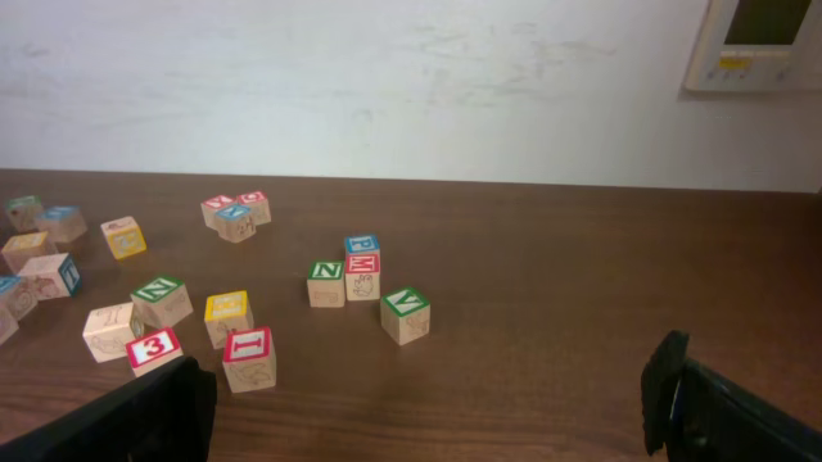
How much left-right adjustment before the fingers are lined up with the yellow-faced cube located at x=121, y=230? Roughly is fine.
left by 30 centimeters
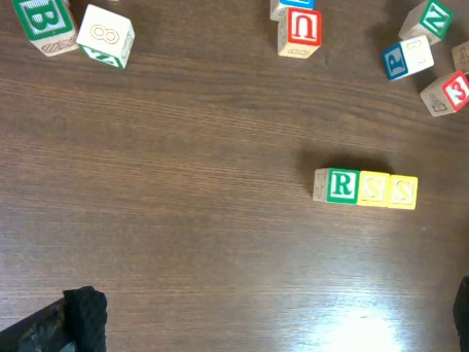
How much left-right adjustment before the fingers are lined up with the yellow-faced cube located at x=373, y=184? Roughly is fine.
right by 9 centimeters
